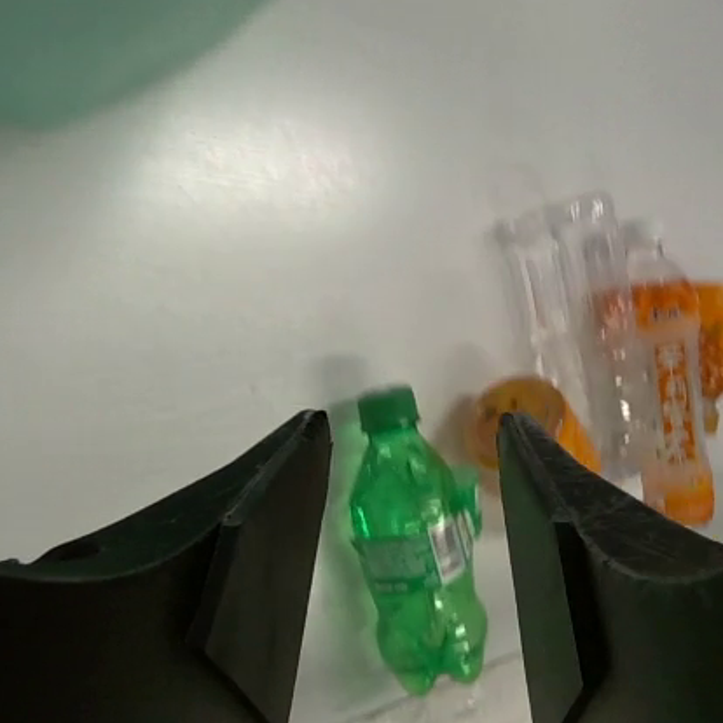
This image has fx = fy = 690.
> In gripper-forward terms, how far away is the green bottle @ (416, 556) from the tips in inches? Tell me briefly.
Measured along the approach axis, the fingertips are short of the green bottle @ (416, 556) by 2.0in.
> The bin @ (51, 7): still ahead of the fingertips after they advance 13in in the direction they face? Write 1 for yes and 0 for no.
0
> How far should the hand move laterally to line up with the bin @ (51, 7) in inches? Tell me briefly.
Measured sideways from the fingers, the position of the bin @ (51, 7) is 6.0in to the left.
